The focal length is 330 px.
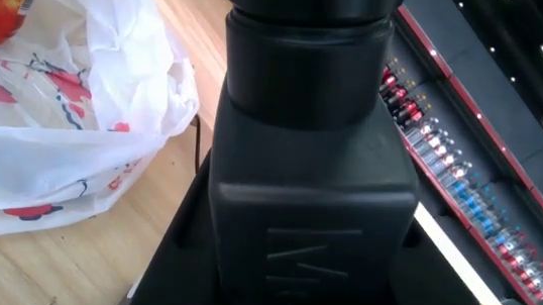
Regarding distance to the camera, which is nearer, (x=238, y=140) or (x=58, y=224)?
(x=238, y=140)

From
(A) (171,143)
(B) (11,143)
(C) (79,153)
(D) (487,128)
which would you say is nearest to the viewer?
(B) (11,143)

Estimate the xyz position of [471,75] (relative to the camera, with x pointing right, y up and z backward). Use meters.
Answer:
(1.238, 0.477, -2.120)

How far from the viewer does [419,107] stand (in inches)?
83.57

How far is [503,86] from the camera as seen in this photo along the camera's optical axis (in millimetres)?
2145

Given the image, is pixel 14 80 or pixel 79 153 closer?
pixel 79 153

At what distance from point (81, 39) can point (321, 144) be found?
351 millimetres

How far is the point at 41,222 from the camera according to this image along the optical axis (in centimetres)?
18.0

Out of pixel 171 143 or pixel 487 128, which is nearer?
pixel 171 143

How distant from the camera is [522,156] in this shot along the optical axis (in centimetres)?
215.9

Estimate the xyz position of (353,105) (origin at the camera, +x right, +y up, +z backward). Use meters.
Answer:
(0.016, 0.009, -0.066)

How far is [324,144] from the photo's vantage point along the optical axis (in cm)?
6.4

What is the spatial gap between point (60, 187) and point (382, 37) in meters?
0.196

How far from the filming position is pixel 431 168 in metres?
2.135

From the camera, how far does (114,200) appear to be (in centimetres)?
22.5

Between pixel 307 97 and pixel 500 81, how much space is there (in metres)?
2.554

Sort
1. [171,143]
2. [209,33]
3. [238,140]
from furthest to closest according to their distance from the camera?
1. [209,33]
2. [171,143]
3. [238,140]

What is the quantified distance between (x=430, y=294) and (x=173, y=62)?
1.117ft

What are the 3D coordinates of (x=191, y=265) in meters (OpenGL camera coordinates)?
(-0.018, -0.026, -0.075)

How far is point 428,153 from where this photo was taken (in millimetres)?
2129

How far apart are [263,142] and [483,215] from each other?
2552mm

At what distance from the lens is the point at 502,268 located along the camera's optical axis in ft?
7.214

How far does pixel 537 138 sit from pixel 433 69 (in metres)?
0.817
